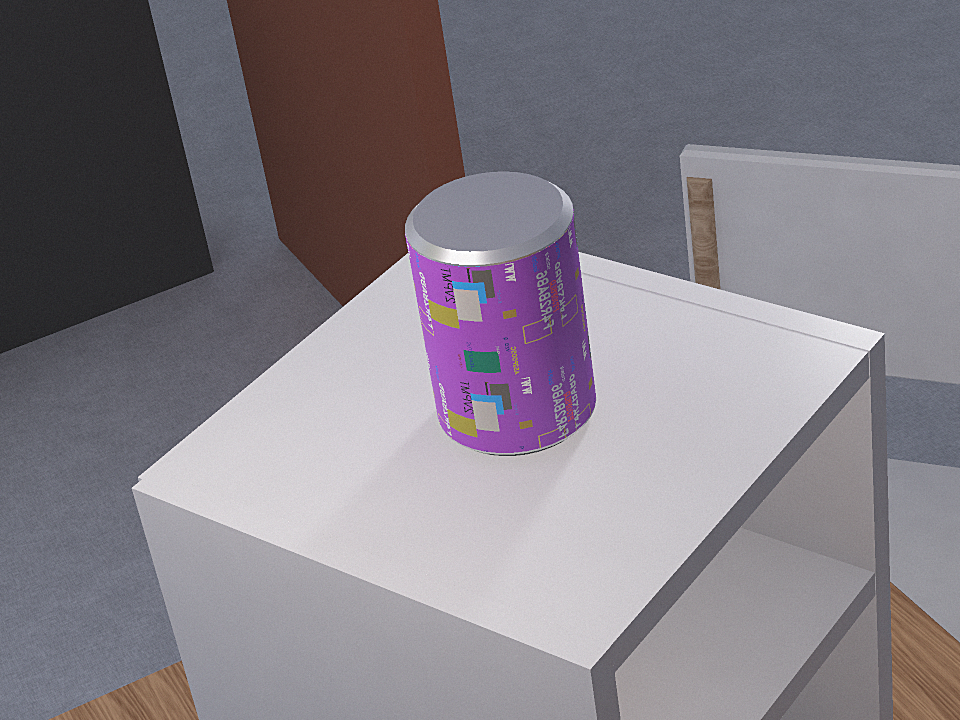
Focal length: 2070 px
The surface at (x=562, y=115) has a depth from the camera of 4058 millimetres.
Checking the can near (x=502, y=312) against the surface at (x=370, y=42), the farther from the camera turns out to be the surface at (x=370, y=42).
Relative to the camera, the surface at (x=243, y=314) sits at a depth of 3622 millimetres.
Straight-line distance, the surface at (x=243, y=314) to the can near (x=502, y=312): 2768 millimetres.
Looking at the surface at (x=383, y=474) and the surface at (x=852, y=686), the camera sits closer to the surface at (x=383, y=474).
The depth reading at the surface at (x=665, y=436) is 934 millimetres.
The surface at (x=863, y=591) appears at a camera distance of 1039 millimetres.
